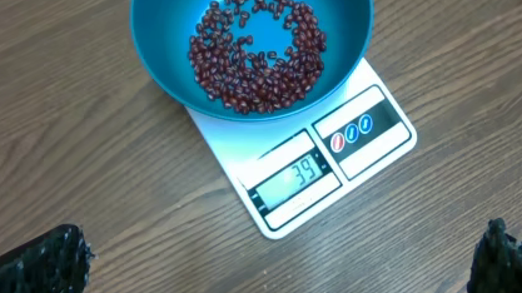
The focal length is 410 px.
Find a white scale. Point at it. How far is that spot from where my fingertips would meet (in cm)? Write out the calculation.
Where the fingertips would meet: pixel (282, 248), depth ~ 9.5 cm
White scale: pixel (297, 159), depth ~ 33.0 cm
Forward = object depth - fingertip depth = 33.0 - 9.5 = 23.5 cm
Right of the fingertips ~ 1.0 cm
Down from the fingertips ~ 1.1 cm
Total distance = sqrt(forward**2 + right**2 + down**2) = sqrt(23.5**2 + 1.0**2 + 1.1**2) = 23.5 cm
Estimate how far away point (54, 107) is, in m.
0.362
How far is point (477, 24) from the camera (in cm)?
39.3
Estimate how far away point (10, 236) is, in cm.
32.6
